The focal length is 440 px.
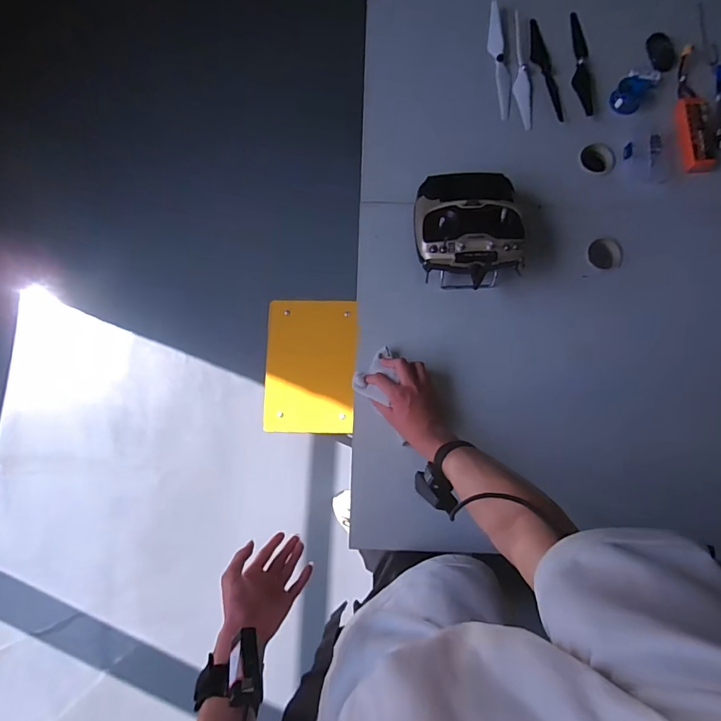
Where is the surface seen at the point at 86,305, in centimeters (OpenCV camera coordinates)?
(-105.5, -20.6, 169.9)

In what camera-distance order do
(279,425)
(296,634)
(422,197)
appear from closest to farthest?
(422,197)
(279,425)
(296,634)

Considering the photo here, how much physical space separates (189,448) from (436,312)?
1.11 metres

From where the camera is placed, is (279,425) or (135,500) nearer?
(279,425)

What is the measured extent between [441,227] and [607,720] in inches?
25.08

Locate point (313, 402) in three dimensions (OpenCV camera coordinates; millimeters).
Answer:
(-116, 106, 1070)

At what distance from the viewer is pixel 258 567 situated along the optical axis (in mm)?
632

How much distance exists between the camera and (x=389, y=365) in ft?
2.31

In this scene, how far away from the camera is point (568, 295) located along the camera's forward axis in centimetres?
79.2

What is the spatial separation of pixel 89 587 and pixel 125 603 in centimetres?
13.1

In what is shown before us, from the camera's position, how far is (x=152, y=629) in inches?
56.29

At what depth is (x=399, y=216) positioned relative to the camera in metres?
0.78

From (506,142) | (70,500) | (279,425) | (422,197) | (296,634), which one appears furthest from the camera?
(70,500)

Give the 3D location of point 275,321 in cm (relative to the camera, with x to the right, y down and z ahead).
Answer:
(-21.4, -9.5, 111.0)

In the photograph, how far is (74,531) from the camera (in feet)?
4.78

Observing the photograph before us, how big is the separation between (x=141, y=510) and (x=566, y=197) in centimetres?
155.1

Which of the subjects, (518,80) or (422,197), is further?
(518,80)

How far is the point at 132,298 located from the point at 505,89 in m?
1.46

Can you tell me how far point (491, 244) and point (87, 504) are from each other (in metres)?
1.52

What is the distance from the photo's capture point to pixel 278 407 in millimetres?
1062

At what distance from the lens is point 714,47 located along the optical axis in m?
0.84

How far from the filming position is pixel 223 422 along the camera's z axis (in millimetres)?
1510

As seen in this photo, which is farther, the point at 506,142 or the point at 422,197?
the point at 506,142
